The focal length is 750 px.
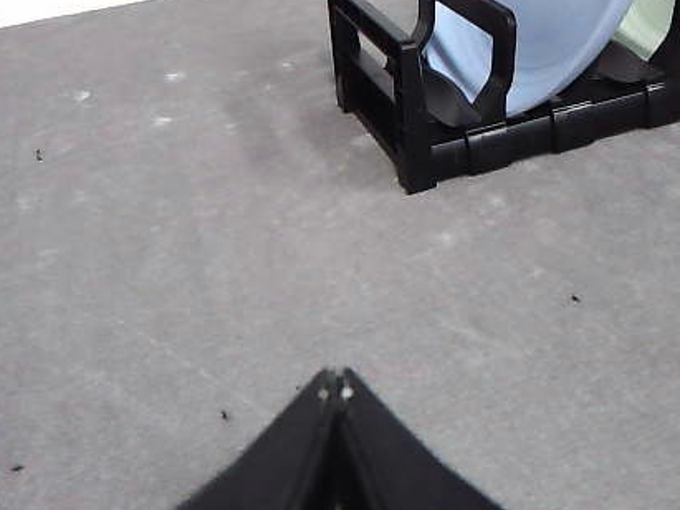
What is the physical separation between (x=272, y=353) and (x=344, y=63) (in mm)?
220

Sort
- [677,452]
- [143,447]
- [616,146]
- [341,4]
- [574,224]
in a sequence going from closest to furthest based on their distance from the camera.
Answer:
1. [677,452]
2. [143,447]
3. [574,224]
4. [616,146]
5. [341,4]

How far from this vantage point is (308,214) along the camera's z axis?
371 mm

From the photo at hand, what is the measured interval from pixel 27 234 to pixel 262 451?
0.320m

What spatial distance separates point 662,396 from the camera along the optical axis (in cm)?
25.8

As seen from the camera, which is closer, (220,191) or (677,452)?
(677,452)

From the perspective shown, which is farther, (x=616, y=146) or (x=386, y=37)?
(x=616, y=146)

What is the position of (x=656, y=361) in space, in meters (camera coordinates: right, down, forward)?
(0.113, 0.038, 0.271)

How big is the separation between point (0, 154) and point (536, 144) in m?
0.315

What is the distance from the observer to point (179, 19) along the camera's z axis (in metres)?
0.629

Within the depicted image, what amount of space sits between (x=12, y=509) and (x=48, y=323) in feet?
0.307

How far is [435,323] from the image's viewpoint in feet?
0.977

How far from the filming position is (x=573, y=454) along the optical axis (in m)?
0.242

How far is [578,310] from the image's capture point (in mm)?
296

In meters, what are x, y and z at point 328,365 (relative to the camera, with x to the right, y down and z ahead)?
(-0.004, 0.042, 0.286)

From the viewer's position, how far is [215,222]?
373 millimetres

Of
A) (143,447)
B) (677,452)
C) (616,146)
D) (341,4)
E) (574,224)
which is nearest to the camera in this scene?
(677,452)

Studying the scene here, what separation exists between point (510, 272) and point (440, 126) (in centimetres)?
10.2

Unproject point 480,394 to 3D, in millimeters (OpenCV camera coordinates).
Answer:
(50, 49, 267)

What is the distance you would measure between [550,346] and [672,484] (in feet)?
0.217

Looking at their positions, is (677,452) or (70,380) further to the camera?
(70,380)

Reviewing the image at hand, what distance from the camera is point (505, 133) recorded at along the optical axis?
38.1cm

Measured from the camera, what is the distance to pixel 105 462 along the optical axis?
0.259 metres
